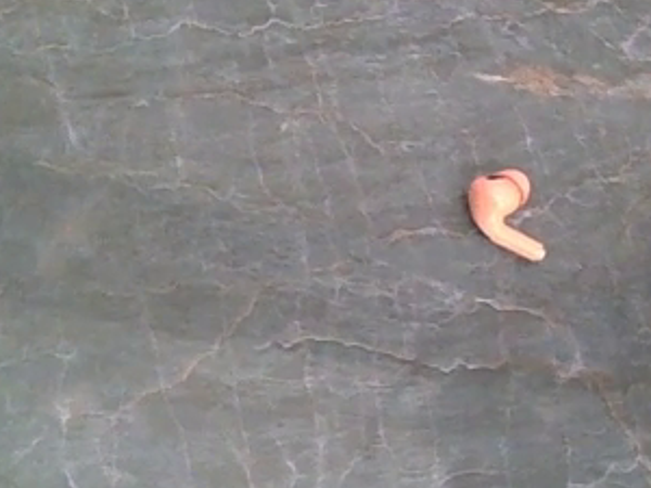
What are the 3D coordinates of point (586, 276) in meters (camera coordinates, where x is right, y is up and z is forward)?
(0.087, -0.011, 0.279)

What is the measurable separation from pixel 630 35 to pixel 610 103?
0.106ft

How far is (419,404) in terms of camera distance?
9.72 inches

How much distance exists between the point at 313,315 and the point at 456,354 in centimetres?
4.6

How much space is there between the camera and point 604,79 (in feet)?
1.011

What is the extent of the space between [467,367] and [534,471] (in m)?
0.038

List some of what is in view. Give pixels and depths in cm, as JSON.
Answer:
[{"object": "pink earbud", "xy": [502, 213], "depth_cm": 26.7}]

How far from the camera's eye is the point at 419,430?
24.4cm

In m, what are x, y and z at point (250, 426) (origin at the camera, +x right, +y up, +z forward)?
(-0.020, -0.050, 0.231)

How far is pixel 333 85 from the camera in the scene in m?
0.273

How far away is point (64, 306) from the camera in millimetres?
228

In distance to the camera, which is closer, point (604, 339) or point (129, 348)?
point (129, 348)

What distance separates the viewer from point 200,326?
236mm

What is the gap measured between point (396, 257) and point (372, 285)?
12 millimetres

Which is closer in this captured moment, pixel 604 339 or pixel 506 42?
pixel 604 339

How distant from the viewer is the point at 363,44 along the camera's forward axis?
0.923 feet

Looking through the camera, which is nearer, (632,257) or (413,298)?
(413,298)

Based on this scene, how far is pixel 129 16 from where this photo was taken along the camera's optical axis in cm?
26.0
